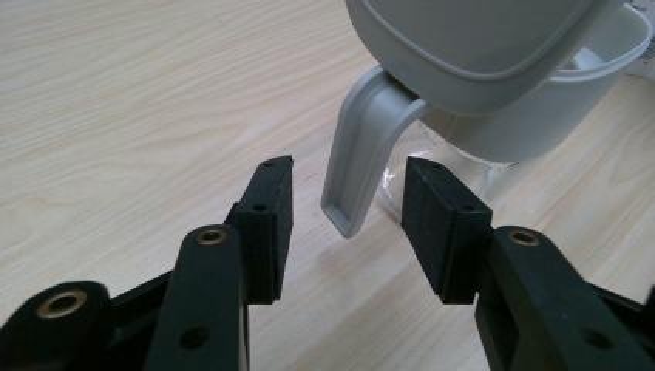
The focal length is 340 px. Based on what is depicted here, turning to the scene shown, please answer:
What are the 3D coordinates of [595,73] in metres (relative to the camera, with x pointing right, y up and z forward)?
(0.078, 0.033, 0.096)

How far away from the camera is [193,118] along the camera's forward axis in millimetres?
218

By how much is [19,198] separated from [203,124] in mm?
103

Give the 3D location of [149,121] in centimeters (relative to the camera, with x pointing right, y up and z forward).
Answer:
(-11.5, 4.1, 21.4)

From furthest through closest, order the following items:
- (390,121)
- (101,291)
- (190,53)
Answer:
(190,53) > (390,121) > (101,291)

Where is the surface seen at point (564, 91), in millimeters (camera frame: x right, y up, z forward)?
(69, 27, 96)

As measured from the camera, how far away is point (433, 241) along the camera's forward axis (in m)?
0.09

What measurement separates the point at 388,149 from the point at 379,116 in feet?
0.04

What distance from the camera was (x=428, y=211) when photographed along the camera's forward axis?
0.09 metres

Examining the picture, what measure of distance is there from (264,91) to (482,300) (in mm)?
202

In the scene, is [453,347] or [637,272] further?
[637,272]

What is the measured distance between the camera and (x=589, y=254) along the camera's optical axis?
17.9cm

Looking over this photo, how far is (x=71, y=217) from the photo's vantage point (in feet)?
0.56

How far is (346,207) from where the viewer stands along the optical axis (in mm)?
142

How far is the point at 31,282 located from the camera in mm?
151

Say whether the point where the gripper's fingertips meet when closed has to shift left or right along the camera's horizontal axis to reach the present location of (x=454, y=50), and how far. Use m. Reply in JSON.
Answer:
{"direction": "right", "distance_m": 0.021}

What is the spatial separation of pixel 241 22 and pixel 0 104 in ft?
0.59

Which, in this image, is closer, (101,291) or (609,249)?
(101,291)

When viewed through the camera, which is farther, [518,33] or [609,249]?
[609,249]

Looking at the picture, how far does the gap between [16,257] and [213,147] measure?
0.352 ft

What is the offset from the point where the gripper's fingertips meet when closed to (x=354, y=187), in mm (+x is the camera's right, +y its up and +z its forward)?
(1, 7, 17)

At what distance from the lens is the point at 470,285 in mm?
84

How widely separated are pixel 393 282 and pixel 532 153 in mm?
84

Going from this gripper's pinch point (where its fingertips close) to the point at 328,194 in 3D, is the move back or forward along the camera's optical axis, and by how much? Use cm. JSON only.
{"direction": "forward", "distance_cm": 3.0}

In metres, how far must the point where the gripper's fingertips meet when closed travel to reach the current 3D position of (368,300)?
0.06

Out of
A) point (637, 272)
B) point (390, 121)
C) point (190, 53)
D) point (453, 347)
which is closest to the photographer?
point (390, 121)

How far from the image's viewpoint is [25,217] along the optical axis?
16.9 cm
